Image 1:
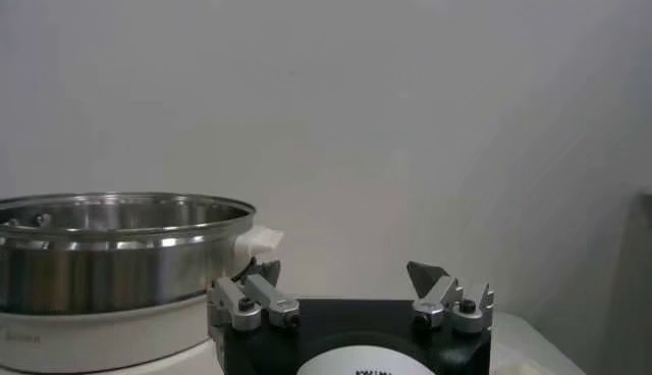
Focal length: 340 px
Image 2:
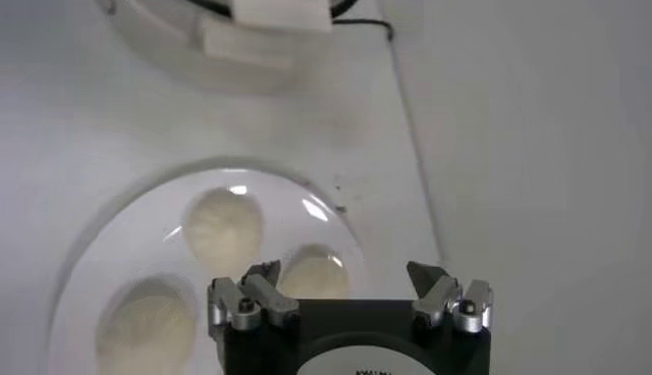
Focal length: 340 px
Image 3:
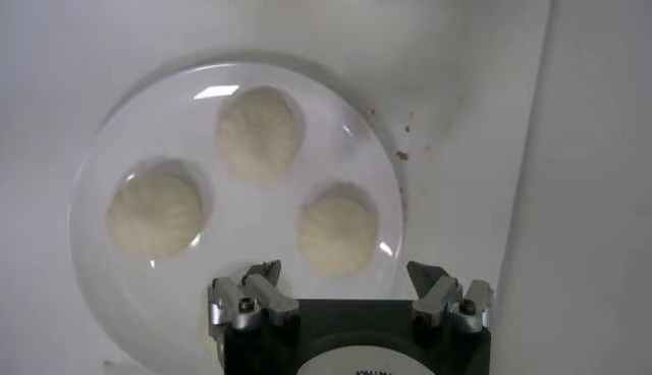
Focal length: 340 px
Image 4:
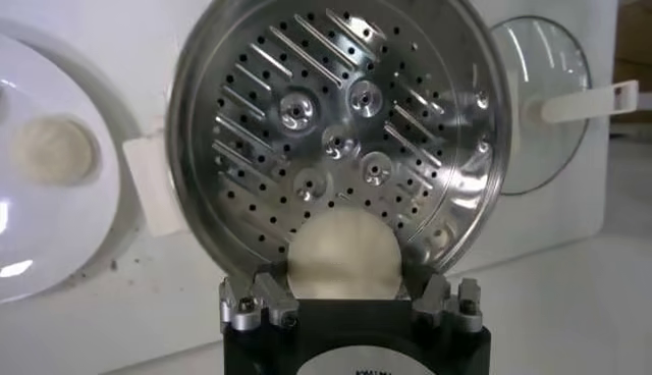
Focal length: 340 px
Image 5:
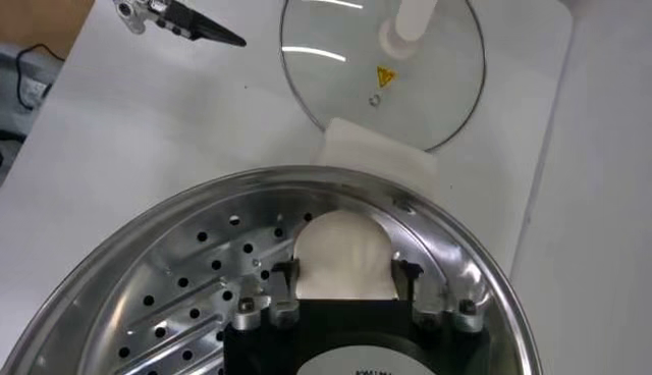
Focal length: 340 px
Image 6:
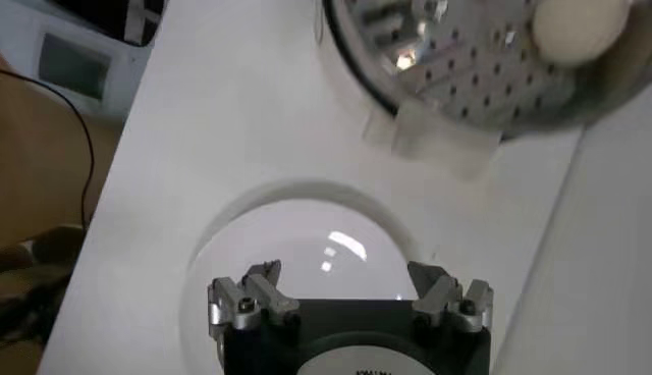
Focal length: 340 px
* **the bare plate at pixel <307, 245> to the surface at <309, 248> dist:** 5 mm
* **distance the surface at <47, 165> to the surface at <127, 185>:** 911 mm
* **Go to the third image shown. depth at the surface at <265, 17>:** 341 mm
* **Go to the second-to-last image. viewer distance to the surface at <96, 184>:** 359 mm
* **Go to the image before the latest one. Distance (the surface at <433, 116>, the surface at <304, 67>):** 183 mm
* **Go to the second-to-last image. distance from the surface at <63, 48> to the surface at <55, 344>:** 1173 mm
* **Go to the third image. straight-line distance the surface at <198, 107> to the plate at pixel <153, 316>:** 210 mm
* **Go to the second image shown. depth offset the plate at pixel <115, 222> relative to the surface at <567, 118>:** -53 mm
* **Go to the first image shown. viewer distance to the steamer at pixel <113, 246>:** 294 mm
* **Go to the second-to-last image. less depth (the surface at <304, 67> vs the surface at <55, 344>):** the surface at <55, 344>
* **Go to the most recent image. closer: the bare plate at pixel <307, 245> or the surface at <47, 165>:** the bare plate at pixel <307, 245>
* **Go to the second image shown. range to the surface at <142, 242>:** 330 mm
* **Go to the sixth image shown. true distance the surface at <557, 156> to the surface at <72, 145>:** 1278 mm
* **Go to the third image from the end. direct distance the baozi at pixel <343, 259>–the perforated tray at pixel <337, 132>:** 156 mm
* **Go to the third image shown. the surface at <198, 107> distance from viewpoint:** 320 mm
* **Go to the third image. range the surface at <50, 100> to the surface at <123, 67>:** 71 mm
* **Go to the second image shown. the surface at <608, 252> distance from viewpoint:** 351 mm
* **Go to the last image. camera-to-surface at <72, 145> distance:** 1056 mm
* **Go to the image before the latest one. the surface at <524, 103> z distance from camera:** 492 mm
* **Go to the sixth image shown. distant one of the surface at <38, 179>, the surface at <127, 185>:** the surface at <38, 179>
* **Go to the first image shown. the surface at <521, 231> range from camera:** 739 mm
